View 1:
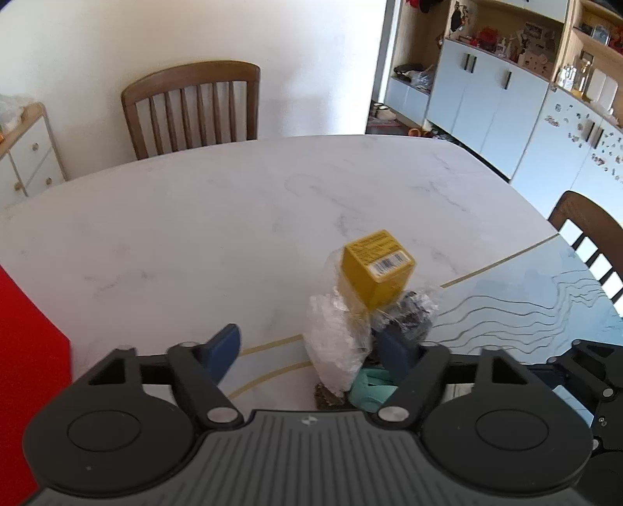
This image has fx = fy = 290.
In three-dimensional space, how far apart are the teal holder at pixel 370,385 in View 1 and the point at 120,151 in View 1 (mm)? 1105
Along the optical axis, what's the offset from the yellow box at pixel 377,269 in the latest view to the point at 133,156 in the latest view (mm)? 735
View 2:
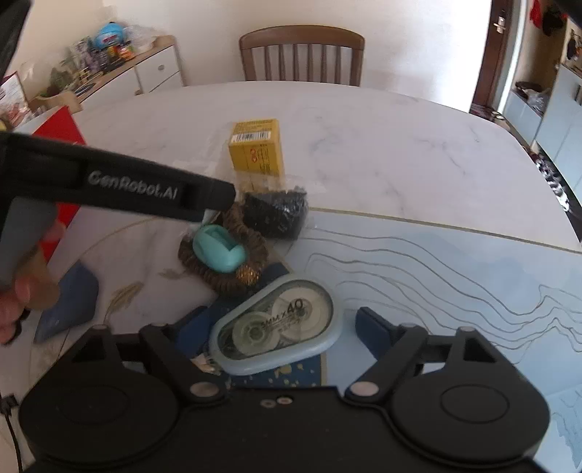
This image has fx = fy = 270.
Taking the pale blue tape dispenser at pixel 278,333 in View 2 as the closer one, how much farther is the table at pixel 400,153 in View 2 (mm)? 114
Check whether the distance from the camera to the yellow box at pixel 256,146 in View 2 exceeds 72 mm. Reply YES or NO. YES.
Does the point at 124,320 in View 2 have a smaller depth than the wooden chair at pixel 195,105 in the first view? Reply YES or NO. YES.
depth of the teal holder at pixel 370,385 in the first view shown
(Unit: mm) 154
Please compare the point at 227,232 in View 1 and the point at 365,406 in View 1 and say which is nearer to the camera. point at 365,406 in View 1
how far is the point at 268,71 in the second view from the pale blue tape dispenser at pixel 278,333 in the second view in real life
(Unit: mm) 1037
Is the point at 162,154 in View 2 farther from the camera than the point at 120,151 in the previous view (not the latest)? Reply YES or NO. NO.
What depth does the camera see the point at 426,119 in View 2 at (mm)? 311
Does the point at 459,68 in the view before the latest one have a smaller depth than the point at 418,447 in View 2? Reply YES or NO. NO.
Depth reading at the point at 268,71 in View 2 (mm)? 881
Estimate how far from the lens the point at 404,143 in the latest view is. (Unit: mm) 271
